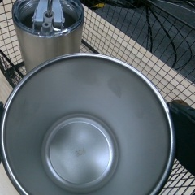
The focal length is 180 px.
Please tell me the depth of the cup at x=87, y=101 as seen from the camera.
approximately 10.8 centimeters
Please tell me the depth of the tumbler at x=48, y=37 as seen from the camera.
approximately 18.2 centimeters
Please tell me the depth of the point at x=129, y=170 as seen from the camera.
approximately 9.7 centimeters
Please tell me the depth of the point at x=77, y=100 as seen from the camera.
approximately 10.7 centimeters
